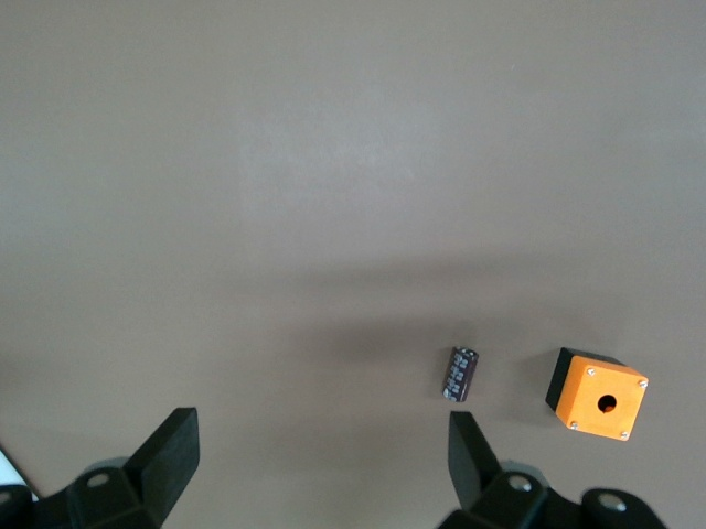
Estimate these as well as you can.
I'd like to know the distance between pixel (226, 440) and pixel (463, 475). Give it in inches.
20.2 inches.
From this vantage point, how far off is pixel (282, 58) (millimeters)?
494 millimeters.
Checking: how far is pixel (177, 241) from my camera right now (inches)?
20.8 inches.
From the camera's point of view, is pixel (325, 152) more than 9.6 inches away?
Yes.
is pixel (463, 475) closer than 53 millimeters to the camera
No.
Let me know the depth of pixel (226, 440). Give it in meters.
0.568 meters.
